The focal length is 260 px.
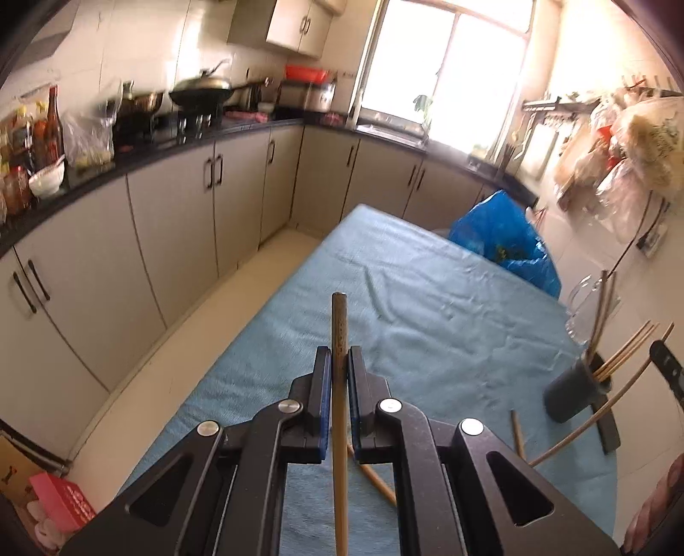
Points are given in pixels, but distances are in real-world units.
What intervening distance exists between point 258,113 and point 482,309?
132.4cm

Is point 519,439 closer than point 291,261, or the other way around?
point 519,439

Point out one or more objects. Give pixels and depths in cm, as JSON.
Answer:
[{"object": "chopstick", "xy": [339, 333], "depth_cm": 11.9}, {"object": "table", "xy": [427, 299], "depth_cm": 40.5}]

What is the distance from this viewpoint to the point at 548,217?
975 mm

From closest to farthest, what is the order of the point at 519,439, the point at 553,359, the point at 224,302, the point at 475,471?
the point at 475,471
the point at 519,439
the point at 553,359
the point at 224,302

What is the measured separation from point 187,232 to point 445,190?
1.317 metres

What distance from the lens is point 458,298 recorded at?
0.427 metres

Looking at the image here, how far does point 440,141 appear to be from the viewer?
1.360m

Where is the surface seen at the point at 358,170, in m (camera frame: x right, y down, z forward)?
(0.110, -0.683, 1.442)

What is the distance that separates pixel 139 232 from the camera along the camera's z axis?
0.642 metres

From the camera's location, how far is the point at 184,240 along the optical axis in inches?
34.97

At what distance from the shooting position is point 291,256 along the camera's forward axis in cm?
160.6

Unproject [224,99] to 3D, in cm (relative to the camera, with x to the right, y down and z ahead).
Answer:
(-51.9, -84.1, 87.6)

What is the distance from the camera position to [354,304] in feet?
1.175

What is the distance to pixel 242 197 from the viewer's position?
45.25 inches

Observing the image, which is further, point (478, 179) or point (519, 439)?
point (478, 179)

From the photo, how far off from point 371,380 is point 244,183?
123.1 cm

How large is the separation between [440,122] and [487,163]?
471 mm
